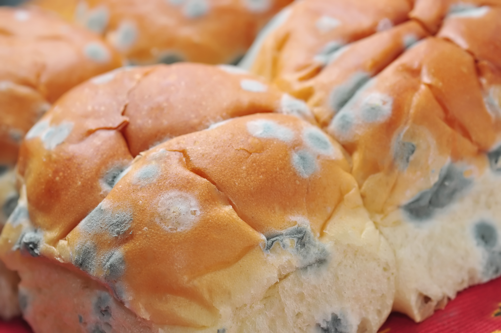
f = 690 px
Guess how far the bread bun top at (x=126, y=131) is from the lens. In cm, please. 21.2
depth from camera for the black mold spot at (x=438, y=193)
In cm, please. 21.8
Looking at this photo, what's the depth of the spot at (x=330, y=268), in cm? 20.1
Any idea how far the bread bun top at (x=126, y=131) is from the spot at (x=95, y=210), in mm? 28
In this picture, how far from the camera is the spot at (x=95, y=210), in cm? 19.7
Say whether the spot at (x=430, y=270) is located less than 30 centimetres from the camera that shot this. yep
